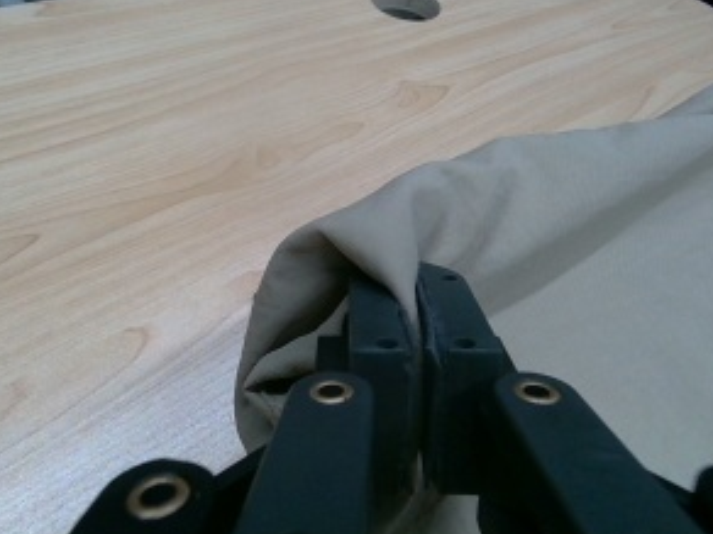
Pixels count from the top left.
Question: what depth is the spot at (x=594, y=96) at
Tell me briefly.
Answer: Roughly 13.2 inches.

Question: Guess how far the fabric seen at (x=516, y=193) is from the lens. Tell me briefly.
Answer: The fabric seen at (x=516, y=193) sits about 4.8 inches away.

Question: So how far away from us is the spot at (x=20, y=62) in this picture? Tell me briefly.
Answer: The spot at (x=20, y=62) sits about 10.8 inches away.

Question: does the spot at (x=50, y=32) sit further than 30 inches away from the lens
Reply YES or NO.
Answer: NO

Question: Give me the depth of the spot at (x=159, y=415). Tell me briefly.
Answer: Approximately 6.9 inches.

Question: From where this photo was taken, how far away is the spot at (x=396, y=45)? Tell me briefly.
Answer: I'd estimate 13.3 inches.

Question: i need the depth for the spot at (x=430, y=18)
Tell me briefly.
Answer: It's roughly 14.4 inches from the lens.

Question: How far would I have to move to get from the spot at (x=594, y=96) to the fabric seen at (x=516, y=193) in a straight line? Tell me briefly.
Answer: ~10.2 inches

